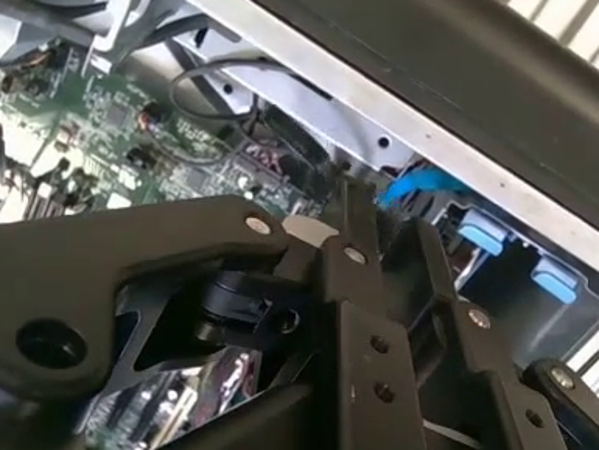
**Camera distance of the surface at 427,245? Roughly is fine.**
14 centimeters

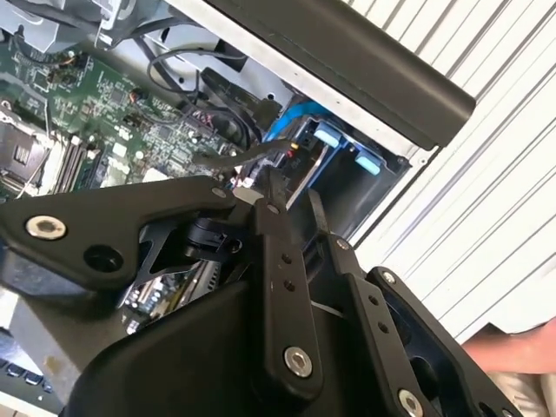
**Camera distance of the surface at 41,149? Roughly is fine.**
38 centimeters

